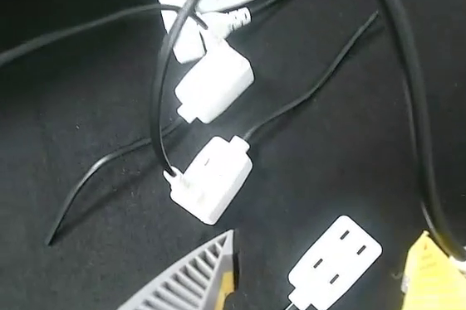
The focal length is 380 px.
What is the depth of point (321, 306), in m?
0.207
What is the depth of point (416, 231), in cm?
22.4
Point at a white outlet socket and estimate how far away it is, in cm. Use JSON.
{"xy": [334, 251], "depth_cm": 21.3}
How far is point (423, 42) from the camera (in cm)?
25.7
